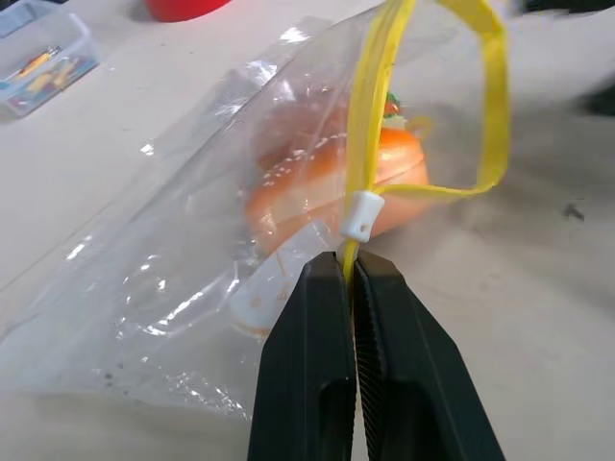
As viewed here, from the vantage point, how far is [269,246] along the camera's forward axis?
157 millimetres

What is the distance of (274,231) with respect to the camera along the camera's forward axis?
15.5cm

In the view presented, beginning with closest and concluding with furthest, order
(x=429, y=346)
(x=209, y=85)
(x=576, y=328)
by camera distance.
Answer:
(x=429, y=346), (x=576, y=328), (x=209, y=85)

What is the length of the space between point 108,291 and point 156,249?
1.16 inches

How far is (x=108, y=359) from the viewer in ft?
0.516

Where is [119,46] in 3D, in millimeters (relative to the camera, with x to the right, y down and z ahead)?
(-182, -182, 366)

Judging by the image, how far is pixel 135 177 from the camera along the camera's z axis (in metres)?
0.231

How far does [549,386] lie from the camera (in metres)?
0.116

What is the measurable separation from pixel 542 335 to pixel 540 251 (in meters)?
0.034

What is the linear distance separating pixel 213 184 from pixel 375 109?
0.137 m

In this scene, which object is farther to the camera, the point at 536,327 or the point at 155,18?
the point at 155,18

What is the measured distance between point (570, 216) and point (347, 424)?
136mm

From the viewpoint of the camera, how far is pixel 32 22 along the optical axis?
0.380m

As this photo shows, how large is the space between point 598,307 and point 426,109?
0.399 feet

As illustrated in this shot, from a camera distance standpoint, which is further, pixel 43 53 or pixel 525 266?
pixel 43 53

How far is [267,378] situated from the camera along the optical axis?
0.061m

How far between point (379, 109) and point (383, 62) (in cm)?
1.2

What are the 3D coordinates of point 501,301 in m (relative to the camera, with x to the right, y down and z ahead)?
(0.070, 0.025, 0.136)

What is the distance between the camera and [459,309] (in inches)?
5.45

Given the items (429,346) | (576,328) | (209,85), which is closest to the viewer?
(429,346)

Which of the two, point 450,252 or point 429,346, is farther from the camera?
point 450,252

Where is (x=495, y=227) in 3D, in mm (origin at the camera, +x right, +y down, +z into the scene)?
(77, -2, 154)

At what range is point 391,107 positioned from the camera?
0.171 m
